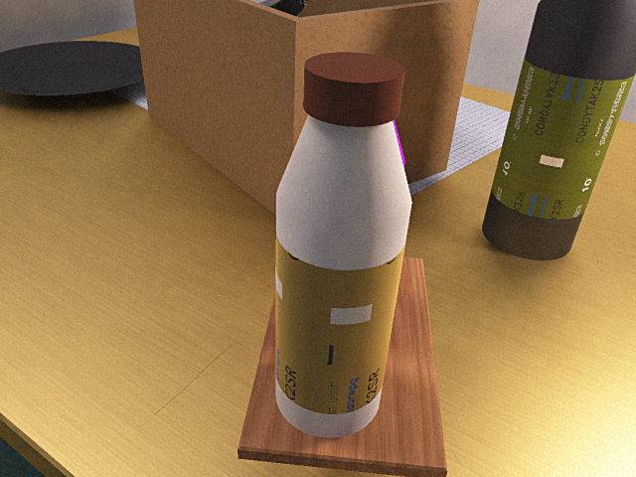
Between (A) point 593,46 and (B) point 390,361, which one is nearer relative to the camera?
(B) point 390,361

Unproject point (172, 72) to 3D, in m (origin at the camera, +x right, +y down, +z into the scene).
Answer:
(-0.152, -0.173, 0.574)

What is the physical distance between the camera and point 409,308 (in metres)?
0.296

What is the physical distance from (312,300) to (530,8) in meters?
0.960

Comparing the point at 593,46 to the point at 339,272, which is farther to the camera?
the point at 593,46

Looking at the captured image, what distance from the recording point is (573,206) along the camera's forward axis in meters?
0.427

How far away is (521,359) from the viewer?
14.16 inches

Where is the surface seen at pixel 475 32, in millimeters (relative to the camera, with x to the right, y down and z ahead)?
(296, -387, 1035)

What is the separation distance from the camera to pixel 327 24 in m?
0.400

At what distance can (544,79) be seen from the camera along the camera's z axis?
386 millimetres

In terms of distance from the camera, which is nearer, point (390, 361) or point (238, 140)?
point (390, 361)

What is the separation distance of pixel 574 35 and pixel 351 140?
0.274 m

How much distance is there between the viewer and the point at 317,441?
225 millimetres

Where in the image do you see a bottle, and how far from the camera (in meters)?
(340, 244), 0.173 meters

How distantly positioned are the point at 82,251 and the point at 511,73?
0.870m

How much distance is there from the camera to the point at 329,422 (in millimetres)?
221

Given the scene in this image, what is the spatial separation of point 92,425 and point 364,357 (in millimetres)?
182

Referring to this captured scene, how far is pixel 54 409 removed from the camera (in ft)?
1.019
